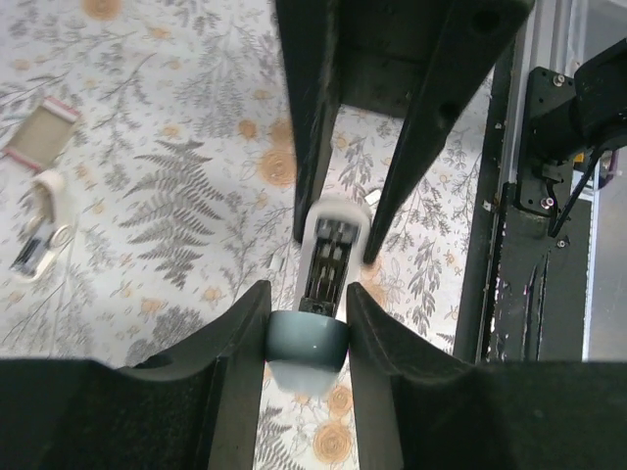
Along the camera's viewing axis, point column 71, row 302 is 35.8 centimeters out.
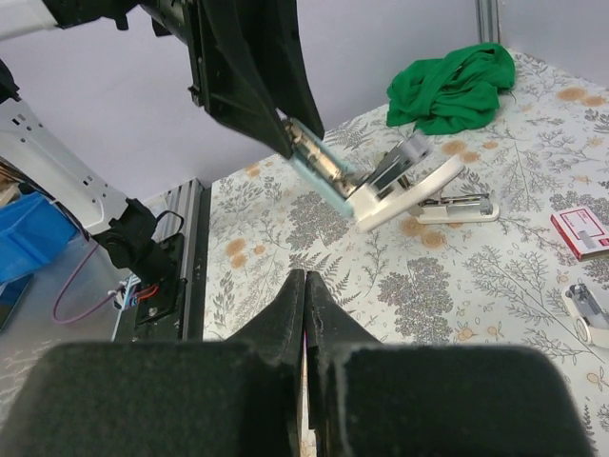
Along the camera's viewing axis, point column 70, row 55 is 70.0 centimeters out.
